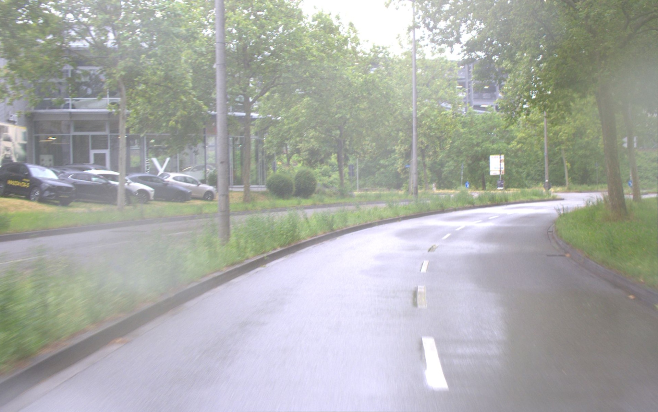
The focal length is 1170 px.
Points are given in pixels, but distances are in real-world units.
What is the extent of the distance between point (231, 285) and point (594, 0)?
22.9 m

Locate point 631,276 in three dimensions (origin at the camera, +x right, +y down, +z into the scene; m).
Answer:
(4.71, 1.14, 18.17)

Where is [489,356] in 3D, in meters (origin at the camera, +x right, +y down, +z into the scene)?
(1.46, 1.38, 10.57)

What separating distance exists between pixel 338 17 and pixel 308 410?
52.9 m

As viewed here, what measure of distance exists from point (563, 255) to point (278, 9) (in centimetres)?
3276

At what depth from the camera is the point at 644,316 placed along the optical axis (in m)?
14.1

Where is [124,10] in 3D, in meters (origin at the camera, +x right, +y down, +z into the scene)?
(-8.05, -7.59, 46.83)

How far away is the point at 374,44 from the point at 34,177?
2764 centimetres

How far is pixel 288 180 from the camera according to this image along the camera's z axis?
77032 millimetres

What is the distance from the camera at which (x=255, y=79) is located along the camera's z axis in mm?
56139

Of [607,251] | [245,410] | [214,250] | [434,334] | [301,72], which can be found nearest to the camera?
[245,410]

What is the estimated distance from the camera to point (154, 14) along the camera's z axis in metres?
42.9

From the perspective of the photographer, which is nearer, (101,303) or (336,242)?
(101,303)

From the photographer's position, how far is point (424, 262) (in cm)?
2271

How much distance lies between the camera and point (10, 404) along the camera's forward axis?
25.9ft

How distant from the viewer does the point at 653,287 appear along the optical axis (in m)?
16.2

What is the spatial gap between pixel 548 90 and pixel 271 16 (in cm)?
1638

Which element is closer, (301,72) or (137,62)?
(137,62)

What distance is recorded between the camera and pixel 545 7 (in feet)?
138

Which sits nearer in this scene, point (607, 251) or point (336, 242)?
point (607, 251)

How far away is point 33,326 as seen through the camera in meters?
8.71

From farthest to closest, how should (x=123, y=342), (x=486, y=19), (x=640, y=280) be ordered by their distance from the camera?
(x=486, y=19) > (x=640, y=280) > (x=123, y=342)

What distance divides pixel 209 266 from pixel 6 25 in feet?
61.3
